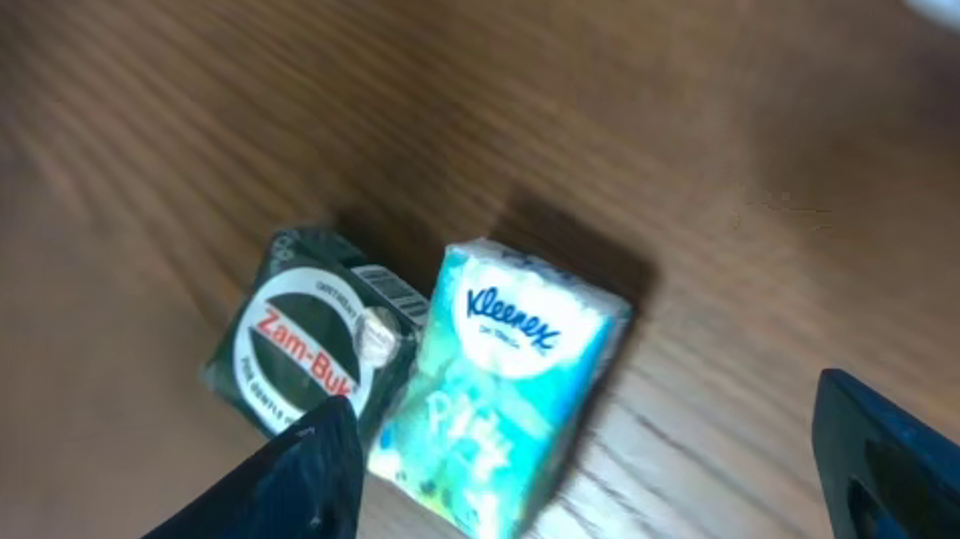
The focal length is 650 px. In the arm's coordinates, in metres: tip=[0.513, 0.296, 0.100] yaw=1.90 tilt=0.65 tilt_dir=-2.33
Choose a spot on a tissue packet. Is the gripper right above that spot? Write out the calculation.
Tissue packet: at (524, 329)
Going straight down, the gripper lands at: (684, 369)
Error right in the picture ≈ -0.037 m
Error up in the picture ≈ 0.012 m
Picture right, in the arm's axes = (cos(yaw), sin(yaw)) = (cos(1.90), sin(1.90)) = (-0.323, 0.946)
Picture up, in the arm's axes = (-sin(yaw), cos(yaw)) = (-0.946, -0.323)
Move = error right * picture right + error up * picture up = -0.037 * (-0.323, 0.946) + 0.012 * (-0.946, -0.323) = (0.001, -0.039) m
New position = tip + move = (0.513, 0.296) + (0.001, -0.039) = (0.514, 0.257) m
Length of the move = sqrt(0.001^2 + (-0.039)^2) = 0.039 m
Lined up (within 0.02 m)? 0.039 >= 0.02, so no
